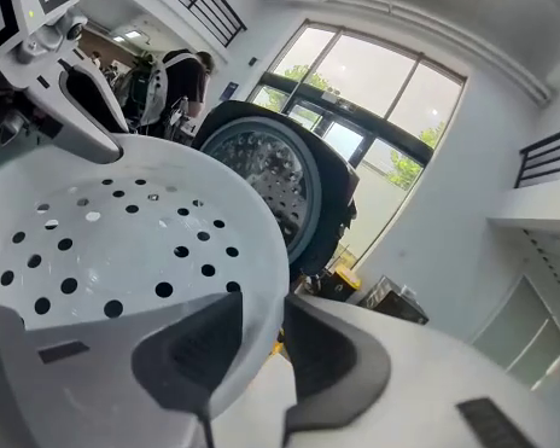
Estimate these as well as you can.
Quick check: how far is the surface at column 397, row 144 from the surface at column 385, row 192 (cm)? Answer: Approximately 78.8 cm.
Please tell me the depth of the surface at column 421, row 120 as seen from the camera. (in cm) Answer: Approximately 224.1 cm.
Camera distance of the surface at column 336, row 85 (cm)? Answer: Approximately 267.5 cm.
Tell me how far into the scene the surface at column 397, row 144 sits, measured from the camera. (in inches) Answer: Approximately 95.6 in.
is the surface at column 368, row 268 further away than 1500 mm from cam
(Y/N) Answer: Y.
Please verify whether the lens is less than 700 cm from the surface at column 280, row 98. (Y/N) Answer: Y.
